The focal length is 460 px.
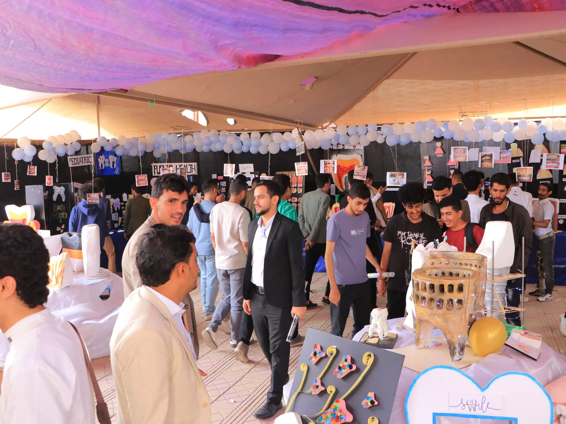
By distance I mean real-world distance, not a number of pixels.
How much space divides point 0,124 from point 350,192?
19.9ft

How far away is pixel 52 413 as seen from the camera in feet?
4.27

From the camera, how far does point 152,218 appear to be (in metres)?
2.80

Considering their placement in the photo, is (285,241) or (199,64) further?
(285,241)

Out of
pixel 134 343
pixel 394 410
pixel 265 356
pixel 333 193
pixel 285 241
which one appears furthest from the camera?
pixel 333 193

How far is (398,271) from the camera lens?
3.70 meters

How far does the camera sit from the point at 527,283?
682cm

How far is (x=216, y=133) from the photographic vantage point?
748 cm

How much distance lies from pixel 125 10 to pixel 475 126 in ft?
16.1

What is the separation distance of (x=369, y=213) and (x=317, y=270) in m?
2.07

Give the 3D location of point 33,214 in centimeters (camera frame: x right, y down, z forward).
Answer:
(-274, 3, 509)

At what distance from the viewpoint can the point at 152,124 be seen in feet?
24.2

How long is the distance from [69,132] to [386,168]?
18.0 ft

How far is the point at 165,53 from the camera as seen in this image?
7.91ft

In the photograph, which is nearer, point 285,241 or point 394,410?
point 394,410

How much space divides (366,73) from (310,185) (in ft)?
10.6

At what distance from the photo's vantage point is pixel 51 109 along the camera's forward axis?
6.84 meters

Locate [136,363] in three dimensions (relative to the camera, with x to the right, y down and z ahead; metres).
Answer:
(-0.47, 0.48, 1.47)

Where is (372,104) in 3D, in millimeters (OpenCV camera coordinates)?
(1165, -1391, 5902)

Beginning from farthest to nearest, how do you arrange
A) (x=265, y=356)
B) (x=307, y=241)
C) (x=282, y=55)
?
(x=307, y=241) → (x=265, y=356) → (x=282, y=55)

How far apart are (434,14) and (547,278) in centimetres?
505

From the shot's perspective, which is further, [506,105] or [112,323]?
[506,105]

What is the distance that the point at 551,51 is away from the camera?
357 centimetres
